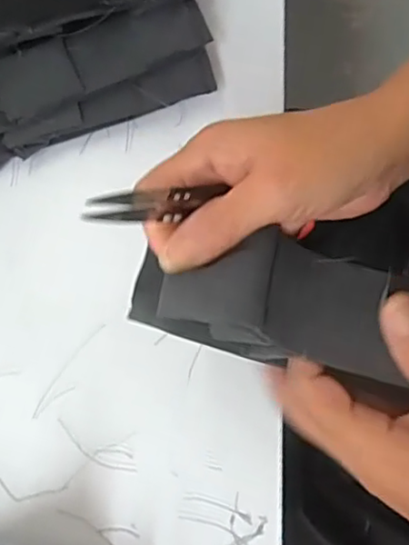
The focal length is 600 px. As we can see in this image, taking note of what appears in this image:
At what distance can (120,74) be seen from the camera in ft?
1.294

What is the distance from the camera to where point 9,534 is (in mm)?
394

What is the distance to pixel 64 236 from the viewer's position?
41.4 centimetres

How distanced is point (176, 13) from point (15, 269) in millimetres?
207

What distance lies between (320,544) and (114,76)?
0.342 meters

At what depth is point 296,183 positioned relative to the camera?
23.5 centimetres

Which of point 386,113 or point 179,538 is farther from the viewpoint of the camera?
point 179,538

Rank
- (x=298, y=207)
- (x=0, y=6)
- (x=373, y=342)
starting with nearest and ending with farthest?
(x=298, y=207), (x=373, y=342), (x=0, y=6)

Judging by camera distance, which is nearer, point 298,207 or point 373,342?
point 298,207

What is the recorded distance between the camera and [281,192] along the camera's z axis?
0.234 metres

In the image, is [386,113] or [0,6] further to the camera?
[0,6]

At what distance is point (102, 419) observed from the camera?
0.401 m

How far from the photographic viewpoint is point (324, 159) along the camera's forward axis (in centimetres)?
23.8

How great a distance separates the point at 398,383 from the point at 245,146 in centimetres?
11.0

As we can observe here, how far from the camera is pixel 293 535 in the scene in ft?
1.514

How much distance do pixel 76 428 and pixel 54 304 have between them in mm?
76

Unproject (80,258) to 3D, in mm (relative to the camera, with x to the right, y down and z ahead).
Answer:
(-84, -12, 412)

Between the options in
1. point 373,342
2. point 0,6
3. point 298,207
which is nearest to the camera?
point 298,207

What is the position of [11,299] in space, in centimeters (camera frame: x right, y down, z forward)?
(-13.0, 1.6, 41.1)

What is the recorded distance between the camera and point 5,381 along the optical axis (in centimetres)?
40.5

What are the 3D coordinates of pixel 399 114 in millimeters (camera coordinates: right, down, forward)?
(81, -67, 249)

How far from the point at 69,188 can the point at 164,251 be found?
18.8 cm

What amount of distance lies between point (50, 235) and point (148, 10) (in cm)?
16.9
